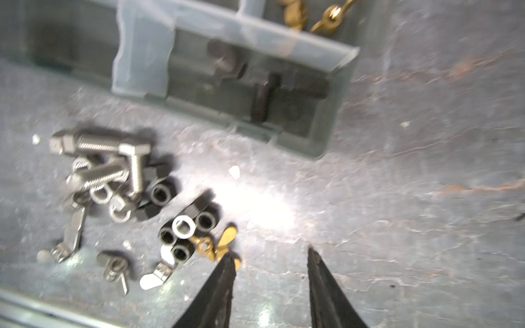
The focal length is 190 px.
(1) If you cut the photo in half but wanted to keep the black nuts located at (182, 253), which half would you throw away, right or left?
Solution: Right.
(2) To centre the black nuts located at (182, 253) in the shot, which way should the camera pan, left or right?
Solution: Left.
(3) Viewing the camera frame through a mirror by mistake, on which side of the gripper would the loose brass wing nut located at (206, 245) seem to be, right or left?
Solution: Right.
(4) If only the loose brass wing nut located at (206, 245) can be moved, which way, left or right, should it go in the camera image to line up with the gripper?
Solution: Right.
